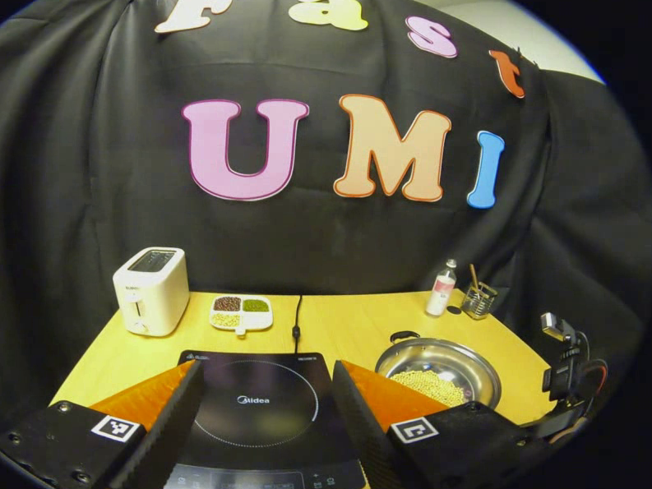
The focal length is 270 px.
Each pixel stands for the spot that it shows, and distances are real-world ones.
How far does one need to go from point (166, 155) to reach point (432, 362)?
2.654 feet

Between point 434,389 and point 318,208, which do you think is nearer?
point 434,389

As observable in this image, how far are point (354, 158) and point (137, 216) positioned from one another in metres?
0.584

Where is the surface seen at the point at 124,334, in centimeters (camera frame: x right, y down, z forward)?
(-42.2, 22.3, 41.0)

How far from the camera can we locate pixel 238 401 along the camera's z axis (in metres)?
0.296

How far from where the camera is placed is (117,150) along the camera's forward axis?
476 millimetres

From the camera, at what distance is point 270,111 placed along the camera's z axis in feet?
1.746

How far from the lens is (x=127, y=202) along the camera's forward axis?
52.9 cm

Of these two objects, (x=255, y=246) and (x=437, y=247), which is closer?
(x=255, y=246)

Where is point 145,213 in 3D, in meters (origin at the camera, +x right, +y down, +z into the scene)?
(-0.459, -0.098, 0.555)

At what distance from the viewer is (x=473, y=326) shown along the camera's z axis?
67.8 centimetres

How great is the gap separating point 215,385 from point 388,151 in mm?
681

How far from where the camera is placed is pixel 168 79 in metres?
0.448

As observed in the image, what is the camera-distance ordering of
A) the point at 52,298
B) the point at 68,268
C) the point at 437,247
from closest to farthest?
1. the point at 52,298
2. the point at 68,268
3. the point at 437,247

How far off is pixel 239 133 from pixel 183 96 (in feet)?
0.629

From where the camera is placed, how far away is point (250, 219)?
62.7 cm

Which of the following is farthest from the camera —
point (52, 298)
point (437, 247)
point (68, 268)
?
point (437, 247)

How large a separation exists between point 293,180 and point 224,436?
1.963 feet

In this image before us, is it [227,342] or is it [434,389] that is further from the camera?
[227,342]

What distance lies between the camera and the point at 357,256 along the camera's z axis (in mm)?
738

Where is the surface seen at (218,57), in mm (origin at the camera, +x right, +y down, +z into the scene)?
(-229, -540, 454)

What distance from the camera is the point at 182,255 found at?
0.538 metres

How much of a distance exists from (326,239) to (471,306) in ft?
1.706
